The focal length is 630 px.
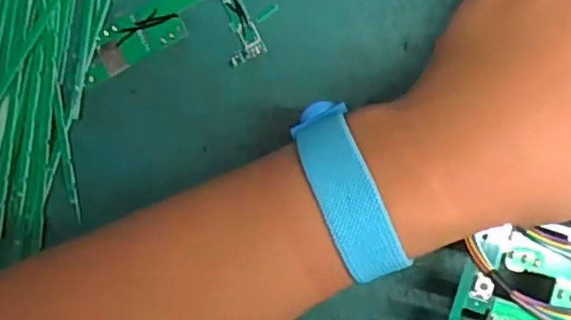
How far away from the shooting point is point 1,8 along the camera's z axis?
0.32 metres

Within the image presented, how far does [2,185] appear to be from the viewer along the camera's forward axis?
0.31 meters

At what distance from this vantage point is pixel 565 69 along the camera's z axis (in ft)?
0.61

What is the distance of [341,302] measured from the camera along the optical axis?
27.8 cm

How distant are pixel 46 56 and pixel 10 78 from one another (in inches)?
0.82

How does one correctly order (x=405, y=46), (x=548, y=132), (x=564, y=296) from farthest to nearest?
(x=405, y=46) → (x=564, y=296) → (x=548, y=132)

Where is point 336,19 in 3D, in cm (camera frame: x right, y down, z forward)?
(2.4, -6.6, 29.2)

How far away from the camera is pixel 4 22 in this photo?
1.032 feet

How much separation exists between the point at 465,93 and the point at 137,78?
0.17m

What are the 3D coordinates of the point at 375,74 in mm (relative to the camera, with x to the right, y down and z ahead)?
(42, -40, 288)

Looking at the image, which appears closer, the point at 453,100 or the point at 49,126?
the point at 453,100

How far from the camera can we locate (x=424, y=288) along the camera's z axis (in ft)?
0.90

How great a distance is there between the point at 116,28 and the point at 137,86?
1.17 inches

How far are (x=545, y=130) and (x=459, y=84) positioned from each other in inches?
1.20

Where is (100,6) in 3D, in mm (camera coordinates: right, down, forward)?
(-88, -74, 309)

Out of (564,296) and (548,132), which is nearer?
(548,132)

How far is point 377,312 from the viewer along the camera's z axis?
0.909 ft

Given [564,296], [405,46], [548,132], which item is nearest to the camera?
[548,132]

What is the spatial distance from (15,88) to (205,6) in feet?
0.32

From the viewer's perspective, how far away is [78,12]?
310 millimetres

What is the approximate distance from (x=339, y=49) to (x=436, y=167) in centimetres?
11.2

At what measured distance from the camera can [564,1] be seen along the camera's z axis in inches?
7.65
